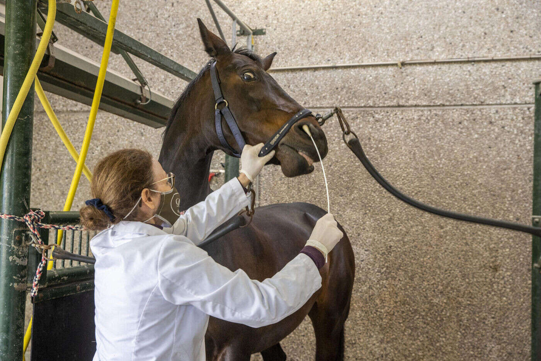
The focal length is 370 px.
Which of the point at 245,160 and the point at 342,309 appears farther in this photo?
the point at 342,309

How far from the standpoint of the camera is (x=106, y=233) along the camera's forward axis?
0.89 meters

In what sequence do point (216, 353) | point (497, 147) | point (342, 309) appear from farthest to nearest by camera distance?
point (497, 147) > point (342, 309) > point (216, 353)

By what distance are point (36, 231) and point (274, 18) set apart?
8.94 ft

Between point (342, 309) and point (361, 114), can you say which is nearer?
point (342, 309)

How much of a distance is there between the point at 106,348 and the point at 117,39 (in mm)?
1506

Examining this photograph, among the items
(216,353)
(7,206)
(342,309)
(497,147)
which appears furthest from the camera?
(497,147)

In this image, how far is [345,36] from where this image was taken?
3113mm

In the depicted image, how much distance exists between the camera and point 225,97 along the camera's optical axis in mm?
1383

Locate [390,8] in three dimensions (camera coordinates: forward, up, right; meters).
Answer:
(3.05, 1.41, 0.98)

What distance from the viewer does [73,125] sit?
337 centimetres

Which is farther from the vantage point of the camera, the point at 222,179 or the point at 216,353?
the point at 222,179

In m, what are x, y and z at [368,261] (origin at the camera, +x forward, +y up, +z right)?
(2.95, -0.64, 0.78)

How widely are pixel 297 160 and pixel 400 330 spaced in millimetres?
2266

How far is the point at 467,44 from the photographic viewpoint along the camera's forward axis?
115 inches

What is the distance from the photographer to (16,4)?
1101 mm

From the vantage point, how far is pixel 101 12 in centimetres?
347

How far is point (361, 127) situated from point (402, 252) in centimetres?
104

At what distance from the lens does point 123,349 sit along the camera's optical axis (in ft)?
2.66

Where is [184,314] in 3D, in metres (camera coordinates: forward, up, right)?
(0.85, -0.31, -0.20)

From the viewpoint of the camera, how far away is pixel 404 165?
2.94 meters

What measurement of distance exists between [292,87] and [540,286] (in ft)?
7.19

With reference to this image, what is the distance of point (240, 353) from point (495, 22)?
9.92 feet
